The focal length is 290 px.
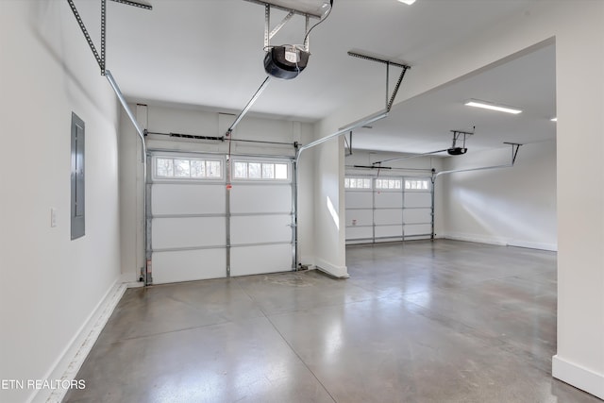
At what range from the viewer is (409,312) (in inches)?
133

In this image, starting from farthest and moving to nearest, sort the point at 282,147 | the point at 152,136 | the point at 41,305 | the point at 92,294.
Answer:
the point at 282,147, the point at 152,136, the point at 92,294, the point at 41,305

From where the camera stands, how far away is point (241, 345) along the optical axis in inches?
103

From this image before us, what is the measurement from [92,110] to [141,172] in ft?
5.70

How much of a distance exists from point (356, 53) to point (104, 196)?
10.8 ft

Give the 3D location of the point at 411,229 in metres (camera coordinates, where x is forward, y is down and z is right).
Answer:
(9.48, 0.93, 3.57)

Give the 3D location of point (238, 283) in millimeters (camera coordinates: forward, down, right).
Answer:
(4664, 1322, -1026)

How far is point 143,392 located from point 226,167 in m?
3.66

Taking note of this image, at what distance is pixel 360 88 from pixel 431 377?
3340mm

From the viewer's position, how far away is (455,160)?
9656 millimetres

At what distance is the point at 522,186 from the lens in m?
7.92

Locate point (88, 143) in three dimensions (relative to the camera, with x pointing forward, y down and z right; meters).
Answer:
(2.79, -0.56, -2.06)

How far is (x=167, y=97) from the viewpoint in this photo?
423 cm

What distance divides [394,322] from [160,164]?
4.14 metres

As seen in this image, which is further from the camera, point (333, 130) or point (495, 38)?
point (333, 130)

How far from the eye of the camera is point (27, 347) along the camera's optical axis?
1.59 metres

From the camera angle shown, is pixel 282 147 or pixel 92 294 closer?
pixel 92 294

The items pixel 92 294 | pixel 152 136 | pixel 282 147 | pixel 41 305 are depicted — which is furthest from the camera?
pixel 282 147

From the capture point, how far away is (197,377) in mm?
2162

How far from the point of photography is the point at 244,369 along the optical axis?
224cm

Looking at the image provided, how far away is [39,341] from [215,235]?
3.29m

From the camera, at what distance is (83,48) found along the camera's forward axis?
2625 mm

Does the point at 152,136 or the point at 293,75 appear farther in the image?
the point at 152,136
